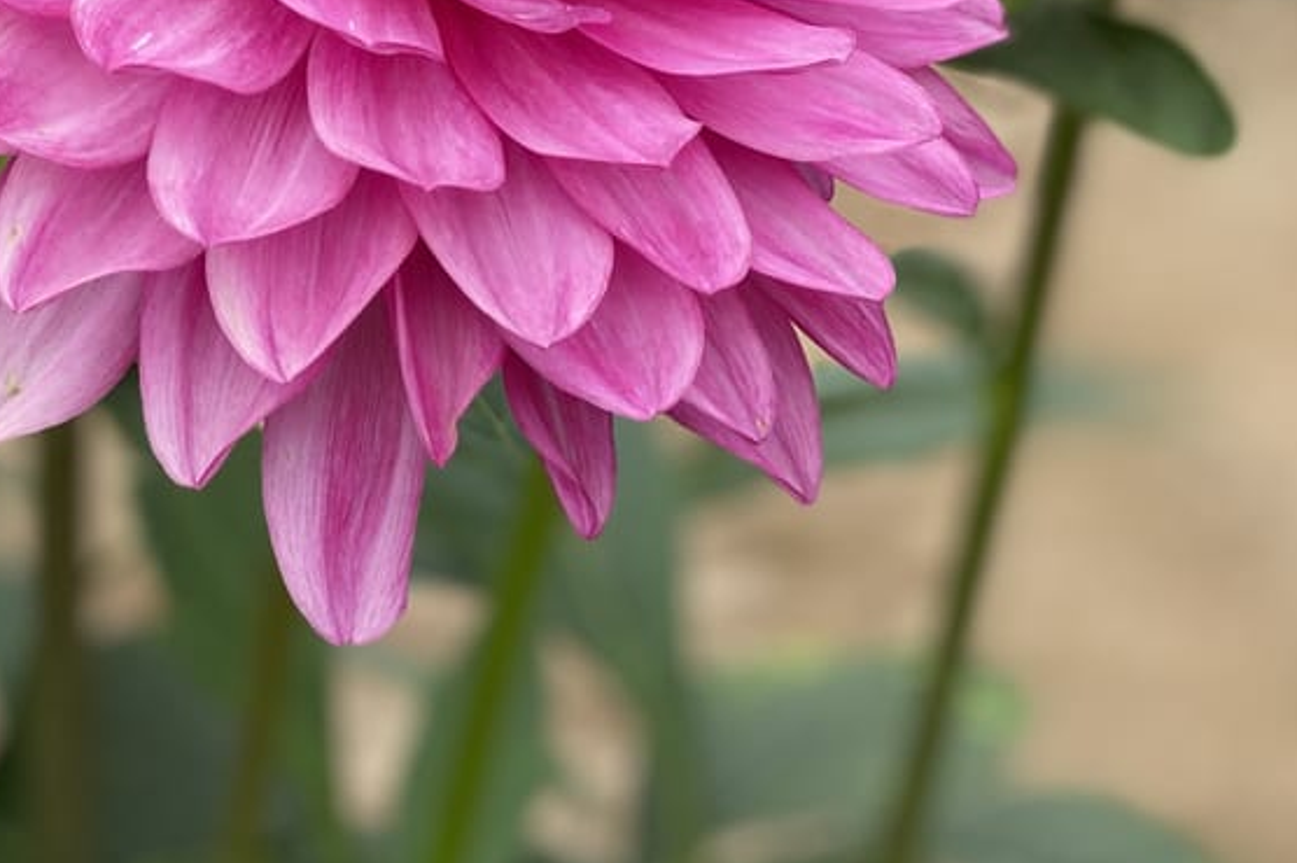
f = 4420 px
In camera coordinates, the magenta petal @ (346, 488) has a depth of 0.35 m.
